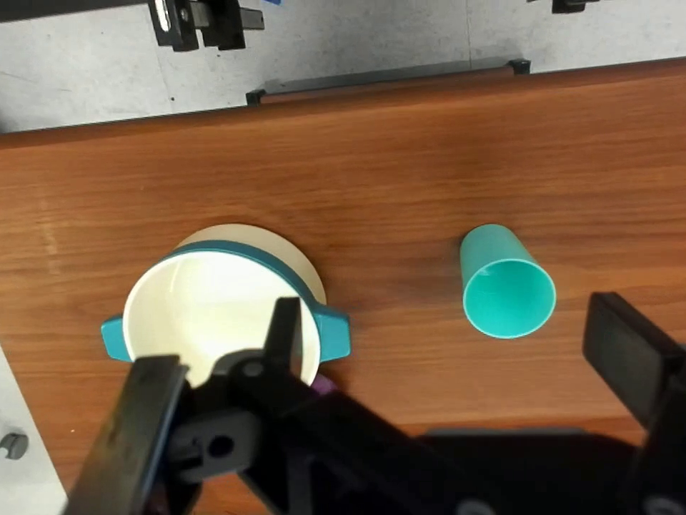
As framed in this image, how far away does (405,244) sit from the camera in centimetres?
35.3

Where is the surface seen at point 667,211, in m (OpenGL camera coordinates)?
(0.204, 0.029, -0.324)

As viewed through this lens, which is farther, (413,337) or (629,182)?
(413,337)

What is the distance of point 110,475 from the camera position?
8.6cm

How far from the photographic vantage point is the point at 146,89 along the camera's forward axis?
1.055 meters

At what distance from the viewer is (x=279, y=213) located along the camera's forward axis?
1.162ft

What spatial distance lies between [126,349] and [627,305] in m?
0.294

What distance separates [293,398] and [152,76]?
1079 mm

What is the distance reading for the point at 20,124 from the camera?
111.4 cm

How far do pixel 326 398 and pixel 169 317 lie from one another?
0.299m

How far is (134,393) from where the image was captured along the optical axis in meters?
0.106

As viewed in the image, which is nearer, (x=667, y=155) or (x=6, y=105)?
(x=667, y=155)

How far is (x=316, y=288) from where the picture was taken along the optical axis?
13.69 inches

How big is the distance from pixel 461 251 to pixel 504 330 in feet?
0.200

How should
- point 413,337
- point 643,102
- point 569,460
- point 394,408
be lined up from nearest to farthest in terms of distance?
point 569,460
point 643,102
point 413,337
point 394,408

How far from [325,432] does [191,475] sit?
0.130ft

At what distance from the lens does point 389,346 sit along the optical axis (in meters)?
0.387

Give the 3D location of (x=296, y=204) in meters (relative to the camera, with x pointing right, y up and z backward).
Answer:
(-0.031, 0.035, -0.350)

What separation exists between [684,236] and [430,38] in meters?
0.746

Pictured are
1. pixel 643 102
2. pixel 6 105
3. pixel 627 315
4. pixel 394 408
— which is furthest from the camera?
pixel 6 105

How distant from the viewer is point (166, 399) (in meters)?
0.103

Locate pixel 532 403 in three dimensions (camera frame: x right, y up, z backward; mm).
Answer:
(144, -110, -393)

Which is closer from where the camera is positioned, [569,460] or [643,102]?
[569,460]
